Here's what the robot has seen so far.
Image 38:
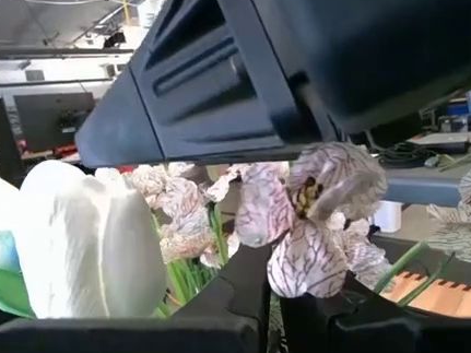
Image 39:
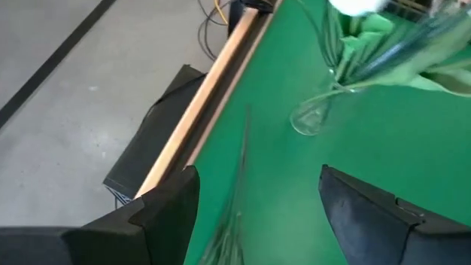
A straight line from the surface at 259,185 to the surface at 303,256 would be 4.5 inches long.
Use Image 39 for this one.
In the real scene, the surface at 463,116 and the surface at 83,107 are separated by 57.8 inches, point to point.
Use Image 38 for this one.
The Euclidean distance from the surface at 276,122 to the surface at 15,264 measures 4.7 inches.
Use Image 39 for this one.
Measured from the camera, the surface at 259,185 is 14.1 inches away.
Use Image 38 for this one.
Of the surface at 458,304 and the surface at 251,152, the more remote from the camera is the surface at 458,304.
